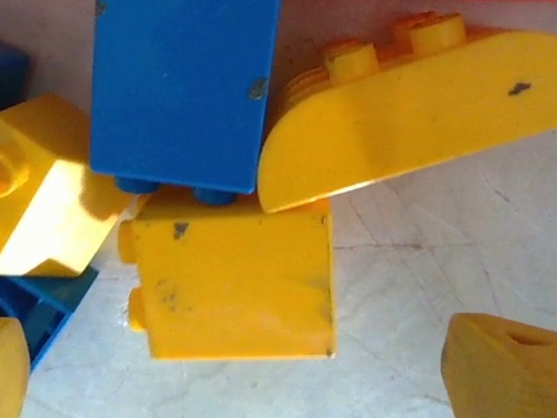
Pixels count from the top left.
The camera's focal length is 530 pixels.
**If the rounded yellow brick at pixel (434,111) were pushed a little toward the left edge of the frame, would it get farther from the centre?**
no

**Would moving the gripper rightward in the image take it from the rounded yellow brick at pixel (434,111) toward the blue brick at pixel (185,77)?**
no

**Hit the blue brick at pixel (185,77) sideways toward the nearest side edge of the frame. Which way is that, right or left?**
left

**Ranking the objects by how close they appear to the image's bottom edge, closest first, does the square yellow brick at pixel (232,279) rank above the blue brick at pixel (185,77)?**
yes

